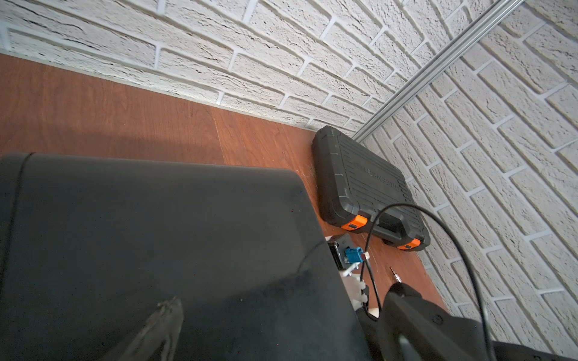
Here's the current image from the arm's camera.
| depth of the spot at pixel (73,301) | 3.2 in. |
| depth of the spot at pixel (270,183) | 7.2 in. |
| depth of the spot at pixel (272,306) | 5.0 in. |
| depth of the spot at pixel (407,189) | 26.1 in. |
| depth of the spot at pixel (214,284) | 4.5 in. |
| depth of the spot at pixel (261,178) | 7.1 in. |
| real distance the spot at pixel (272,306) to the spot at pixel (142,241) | 3.3 in. |
